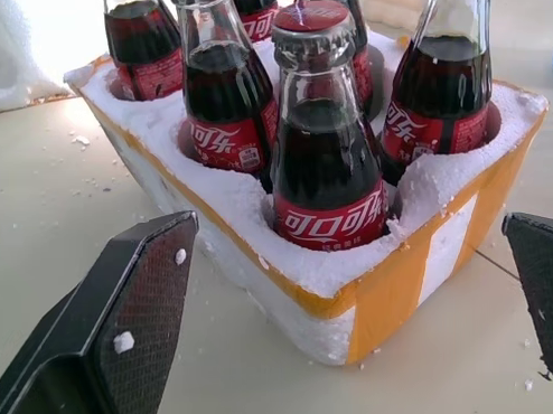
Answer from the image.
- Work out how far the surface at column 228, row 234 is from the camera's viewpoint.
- approx. 20.0 cm
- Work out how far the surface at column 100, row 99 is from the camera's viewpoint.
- approx. 27.7 cm
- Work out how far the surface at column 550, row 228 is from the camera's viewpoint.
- approx. 8.5 cm
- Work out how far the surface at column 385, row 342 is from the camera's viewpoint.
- approx. 24.9 cm
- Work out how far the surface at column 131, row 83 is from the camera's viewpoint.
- approx. 27.6 cm
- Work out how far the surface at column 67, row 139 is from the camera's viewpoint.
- approx. 43.8 cm
